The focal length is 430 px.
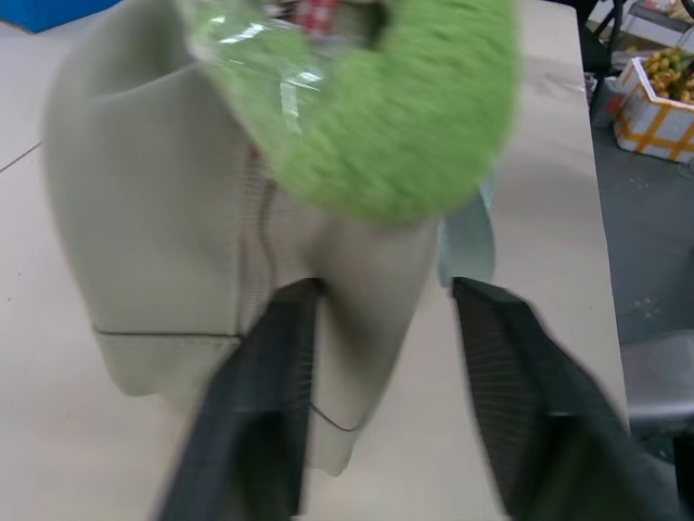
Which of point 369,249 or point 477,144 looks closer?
point 477,144

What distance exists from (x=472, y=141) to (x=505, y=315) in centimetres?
3.3

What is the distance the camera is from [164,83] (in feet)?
0.293

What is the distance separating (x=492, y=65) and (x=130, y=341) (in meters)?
0.122

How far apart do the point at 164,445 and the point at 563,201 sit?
0.988 feet

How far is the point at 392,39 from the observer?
0.223 feet

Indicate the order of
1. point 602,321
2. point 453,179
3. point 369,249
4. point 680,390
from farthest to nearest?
point 680,390 > point 602,321 > point 369,249 > point 453,179

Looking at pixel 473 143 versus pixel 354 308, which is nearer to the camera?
pixel 473 143

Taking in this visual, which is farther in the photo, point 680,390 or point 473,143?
point 680,390

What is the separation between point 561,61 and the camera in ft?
1.629

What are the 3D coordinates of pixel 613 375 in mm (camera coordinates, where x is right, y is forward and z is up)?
(140, 222, -59)

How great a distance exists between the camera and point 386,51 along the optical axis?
0.064m

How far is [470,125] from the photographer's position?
64 mm

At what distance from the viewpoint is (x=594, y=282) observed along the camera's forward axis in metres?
0.265

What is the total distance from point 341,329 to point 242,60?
65mm

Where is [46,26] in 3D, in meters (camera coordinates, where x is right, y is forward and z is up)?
(-0.264, 0.371, 0.208)

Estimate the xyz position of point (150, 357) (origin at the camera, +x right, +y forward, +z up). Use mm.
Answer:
(-62, 133, -30)

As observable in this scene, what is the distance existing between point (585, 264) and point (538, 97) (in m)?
0.233

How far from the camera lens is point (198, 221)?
103 millimetres

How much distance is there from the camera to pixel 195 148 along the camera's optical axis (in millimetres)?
94

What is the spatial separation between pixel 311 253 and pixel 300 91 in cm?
4.1

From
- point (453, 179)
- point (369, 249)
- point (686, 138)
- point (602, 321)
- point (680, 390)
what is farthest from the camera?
point (686, 138)

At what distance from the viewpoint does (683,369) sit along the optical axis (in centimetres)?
40.9
